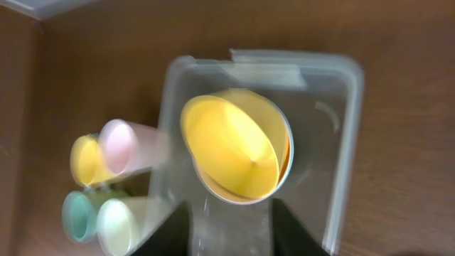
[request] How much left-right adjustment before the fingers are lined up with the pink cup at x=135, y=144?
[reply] Left by 12.2 centimetres.
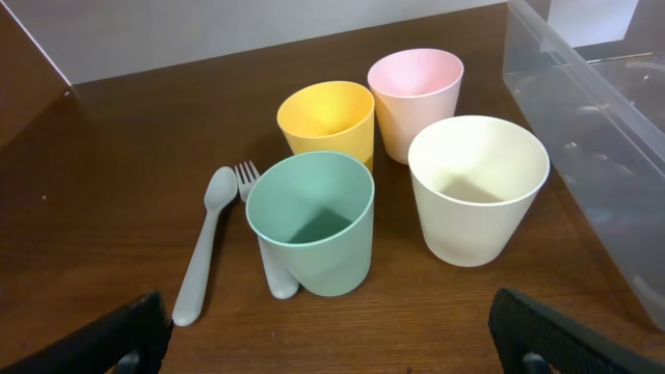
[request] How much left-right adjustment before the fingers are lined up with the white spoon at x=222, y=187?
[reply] Left by 10.9 centimetres.
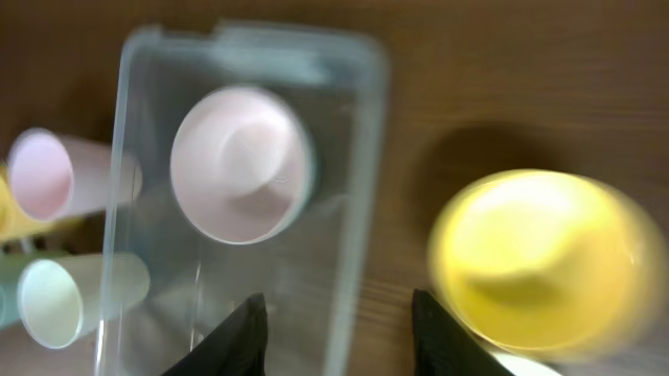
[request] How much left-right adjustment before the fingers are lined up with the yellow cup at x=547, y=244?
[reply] Right by 16.1 centimetres.
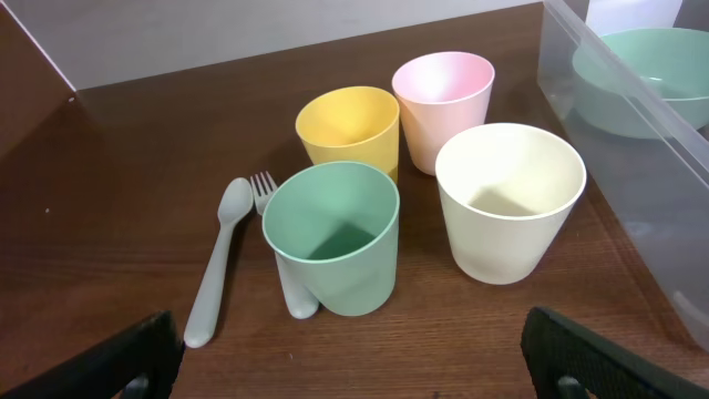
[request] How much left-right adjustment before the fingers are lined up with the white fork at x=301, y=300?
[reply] Left by 3.7 centimetres.
